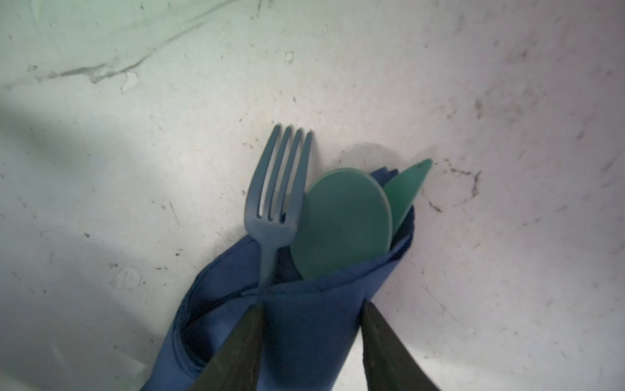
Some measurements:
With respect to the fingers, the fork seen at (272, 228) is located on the left.
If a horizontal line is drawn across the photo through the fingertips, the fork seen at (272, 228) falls above it.
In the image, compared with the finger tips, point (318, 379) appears lower.
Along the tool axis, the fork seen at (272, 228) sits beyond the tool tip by 1.0 centimetres.
